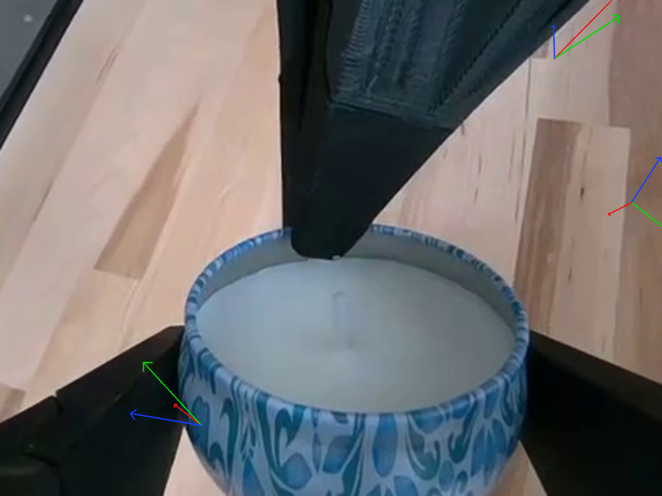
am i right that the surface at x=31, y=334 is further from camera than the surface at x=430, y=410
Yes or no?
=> Yes
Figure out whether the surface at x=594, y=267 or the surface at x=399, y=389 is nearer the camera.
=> The surface at x=399, y=389
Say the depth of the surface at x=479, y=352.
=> 97 mm
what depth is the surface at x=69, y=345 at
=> 270 mm
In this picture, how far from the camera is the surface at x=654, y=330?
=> 233 mm
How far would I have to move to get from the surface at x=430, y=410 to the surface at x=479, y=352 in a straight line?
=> 26 mm
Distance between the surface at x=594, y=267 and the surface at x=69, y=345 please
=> 263 mm
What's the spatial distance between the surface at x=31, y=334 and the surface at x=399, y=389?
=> 254 mm
